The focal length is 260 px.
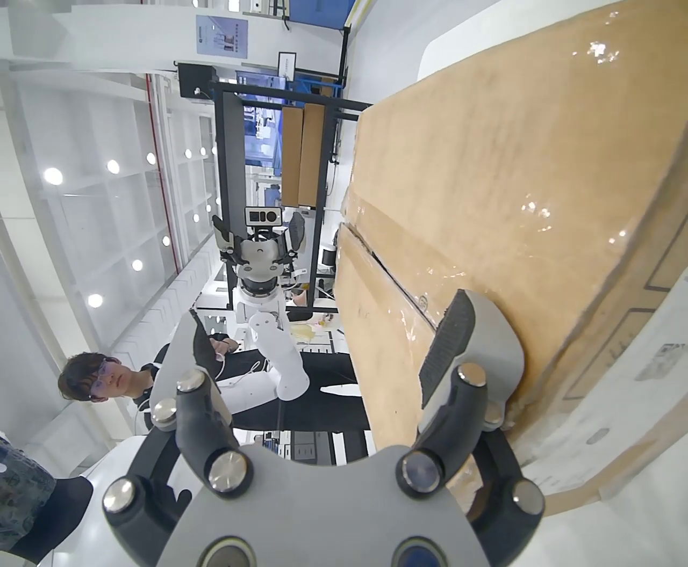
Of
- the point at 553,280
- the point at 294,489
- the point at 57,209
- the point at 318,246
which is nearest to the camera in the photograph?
the point at 294,489

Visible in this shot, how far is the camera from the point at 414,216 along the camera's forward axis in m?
0.16

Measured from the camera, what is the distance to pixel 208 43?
3135mm

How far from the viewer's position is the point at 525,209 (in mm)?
84

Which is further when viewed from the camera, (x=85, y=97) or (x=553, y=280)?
(x=85, y=97)

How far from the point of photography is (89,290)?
10.803 feet

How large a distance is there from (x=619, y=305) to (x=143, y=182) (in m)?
5.62

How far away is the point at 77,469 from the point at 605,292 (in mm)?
4682

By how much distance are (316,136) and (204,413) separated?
0.89m

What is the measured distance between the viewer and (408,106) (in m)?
0.16

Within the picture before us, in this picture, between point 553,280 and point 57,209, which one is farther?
point 57,209

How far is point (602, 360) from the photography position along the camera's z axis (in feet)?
0.23

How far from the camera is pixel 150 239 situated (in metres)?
4.45

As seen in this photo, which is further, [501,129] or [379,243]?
[379,243]

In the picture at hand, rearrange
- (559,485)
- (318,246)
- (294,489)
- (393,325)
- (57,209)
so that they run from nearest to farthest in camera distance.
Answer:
(294,489), (559,485), (393,325), (318,246), (57,209)

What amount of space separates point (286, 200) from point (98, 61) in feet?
12.82

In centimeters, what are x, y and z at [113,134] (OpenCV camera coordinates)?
(-331.1, -209.5, 354.0)

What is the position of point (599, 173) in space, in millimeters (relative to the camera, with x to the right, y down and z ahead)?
(66, -27, 62)

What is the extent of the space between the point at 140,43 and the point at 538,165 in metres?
4.57

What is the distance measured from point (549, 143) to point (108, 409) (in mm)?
4334

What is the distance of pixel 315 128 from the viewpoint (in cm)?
80.7

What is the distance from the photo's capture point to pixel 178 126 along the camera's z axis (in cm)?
455.0

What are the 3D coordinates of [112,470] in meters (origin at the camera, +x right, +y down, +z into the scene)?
(-0.373, 0.314, 0.393)
